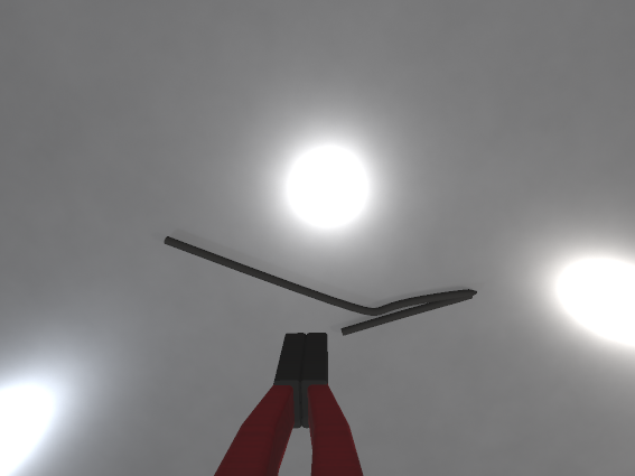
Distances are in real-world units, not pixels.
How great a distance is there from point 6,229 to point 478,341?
415 mm

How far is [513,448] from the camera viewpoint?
328 millimetres

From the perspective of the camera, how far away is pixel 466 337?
304 mm

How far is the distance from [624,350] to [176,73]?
1.464 feet

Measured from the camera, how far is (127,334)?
314mm

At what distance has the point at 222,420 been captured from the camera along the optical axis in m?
0.330

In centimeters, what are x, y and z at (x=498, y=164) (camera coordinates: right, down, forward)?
(14.5, -5.9, 27.1)

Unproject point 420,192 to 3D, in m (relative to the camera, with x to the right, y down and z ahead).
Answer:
(0.084, -0.037, 0.278)

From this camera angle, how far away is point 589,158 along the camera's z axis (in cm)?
26.7

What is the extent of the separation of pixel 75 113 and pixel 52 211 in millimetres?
82

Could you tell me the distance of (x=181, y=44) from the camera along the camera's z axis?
0.261 m

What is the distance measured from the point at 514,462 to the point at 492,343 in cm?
13.4

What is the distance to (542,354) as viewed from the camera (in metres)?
0.305

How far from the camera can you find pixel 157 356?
1.042 ft

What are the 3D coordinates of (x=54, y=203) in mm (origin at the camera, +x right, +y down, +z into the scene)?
(-214, -28, 290)

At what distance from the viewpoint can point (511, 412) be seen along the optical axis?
31.9cm

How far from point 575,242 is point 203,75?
32.8 cm

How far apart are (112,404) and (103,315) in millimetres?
91
